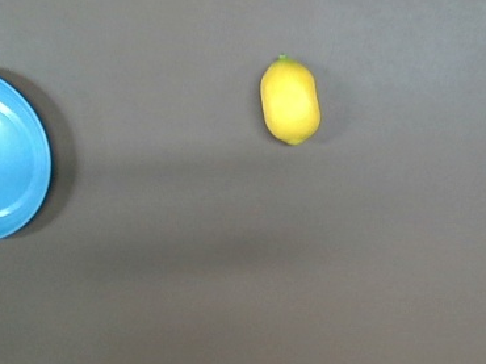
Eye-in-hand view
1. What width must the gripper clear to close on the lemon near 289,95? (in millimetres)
approx. 56 millimetres
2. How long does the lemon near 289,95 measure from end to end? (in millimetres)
approx. 92 millimetres
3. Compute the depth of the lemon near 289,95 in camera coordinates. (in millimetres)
approx. 510 millimetres
